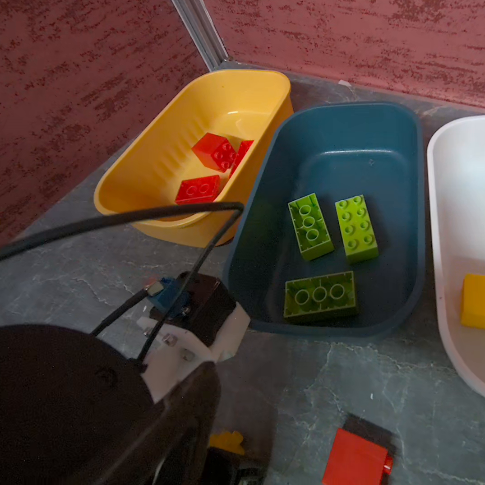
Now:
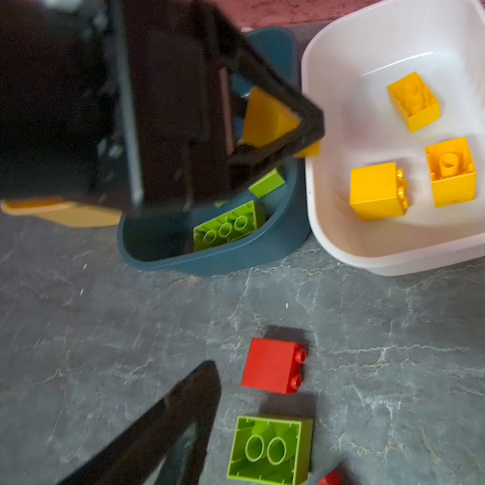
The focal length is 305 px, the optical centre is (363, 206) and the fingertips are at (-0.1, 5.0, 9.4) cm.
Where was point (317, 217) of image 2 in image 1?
[449, 331]
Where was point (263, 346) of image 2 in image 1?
[350, 442]
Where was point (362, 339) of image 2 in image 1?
[456, 463]
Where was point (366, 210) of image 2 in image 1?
[475, 321]
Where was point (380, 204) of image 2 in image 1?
out of view
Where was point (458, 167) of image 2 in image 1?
out of view
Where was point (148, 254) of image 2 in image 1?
[242, 295]
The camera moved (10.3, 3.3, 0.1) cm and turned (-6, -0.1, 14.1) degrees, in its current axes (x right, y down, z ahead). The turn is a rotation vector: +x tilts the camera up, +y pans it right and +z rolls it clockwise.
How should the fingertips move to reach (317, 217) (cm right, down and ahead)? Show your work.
Same point in image 1: (449, 331)
Lens distortion: small
Without the rotation = (449, 331) rotated by (6, 0.1, -14.1) degrees = (470, 272)
Disparity in x = 470 - 317 = 153 px
Pixels from centre = 470 - 363 = 107 px
Depth = (focal length * move right - pixels from centre * move ahead) / disparity = (305 * 10.3 - 107 * 0.1) / 153 = (3141.5 - 10.7) / 153 = 3130.8 / 153 = 20.5 cm
Right of the camera = (x - centre x) * depth / focal length = (317 - 363) * 20.5 / 305 = -3.1 cm
Down from the camera = (y - centre y) * depth / focal length = (217 - 206) * 20.5 / 305 = 0.7 cm
Offset = (right, down, depth) - fingertips = (-3.1, 0.7, 20.5) - (-0.1, 5.0, 9.4) = (-3.0, -4.3, 11.1) cm
If I closed now, would that point be between the fingertips? no
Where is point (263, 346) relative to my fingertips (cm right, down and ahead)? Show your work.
Same point in image 1: (350, 442)
Lens distortion: small
Without the rotation = (350, 442) rotated by (6, 0.1, -14.1) degrees = (402, 391)
Disparity in x = 402 - 263 = 139 px
Pixels from centre = 402 - 363 = 39 px
Depth = (focal length * move right - pixels from centre * move ahead) / disparity = (305 * 10.3 - 39 * 0.1) / 139 = (3141.5 - 3.9) / 139 = 3137.6 / 139 = 22.6 cm
Right of the camera ≈ -7.4 cm
Down from the camera ≈ 9.7 cm
Offset = (right, down, depth) - fingertips = (-7.4, 9.7, 22.6) - (-0.1, 5.0, 9.4) = (-7.3, 4.7, 13.2) cm
If I closed now, would that point be between the fingertips? no
